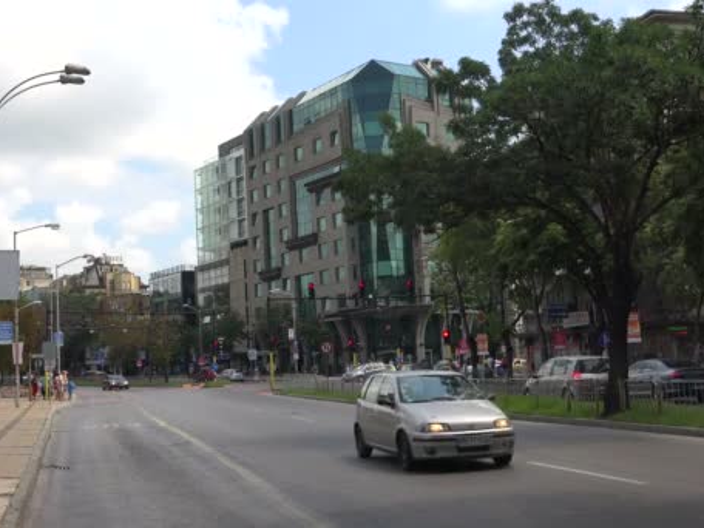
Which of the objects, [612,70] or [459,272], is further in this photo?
[459,272]

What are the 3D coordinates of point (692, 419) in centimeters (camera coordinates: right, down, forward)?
(709, 323, 2031)

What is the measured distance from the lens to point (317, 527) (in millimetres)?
10145

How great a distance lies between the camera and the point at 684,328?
52.5 m

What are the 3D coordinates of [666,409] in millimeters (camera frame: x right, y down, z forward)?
(6968, 3236, 21626)

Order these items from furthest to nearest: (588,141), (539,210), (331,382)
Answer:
(331,382), (539,210), (588,141)

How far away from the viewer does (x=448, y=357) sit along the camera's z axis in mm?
65201

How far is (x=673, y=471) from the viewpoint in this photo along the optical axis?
1364cm

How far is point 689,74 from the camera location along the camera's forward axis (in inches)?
805

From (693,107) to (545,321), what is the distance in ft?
144

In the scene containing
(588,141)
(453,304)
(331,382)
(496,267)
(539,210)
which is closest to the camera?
(588,141)

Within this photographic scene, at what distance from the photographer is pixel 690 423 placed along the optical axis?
789 inches

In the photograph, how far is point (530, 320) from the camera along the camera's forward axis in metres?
68.6

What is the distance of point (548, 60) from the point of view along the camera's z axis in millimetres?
22442

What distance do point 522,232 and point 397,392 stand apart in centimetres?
1582

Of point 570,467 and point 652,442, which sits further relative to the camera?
point 652,442

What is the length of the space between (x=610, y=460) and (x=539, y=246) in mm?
16542

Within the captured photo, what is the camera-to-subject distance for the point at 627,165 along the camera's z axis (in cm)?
2273

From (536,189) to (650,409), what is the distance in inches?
232

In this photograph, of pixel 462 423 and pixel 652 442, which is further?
pixel 652 442

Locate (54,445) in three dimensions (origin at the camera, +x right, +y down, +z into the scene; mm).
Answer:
(-7476, 4563, 24356)

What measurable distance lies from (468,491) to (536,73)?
12.2m

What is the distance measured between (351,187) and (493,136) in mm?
4091
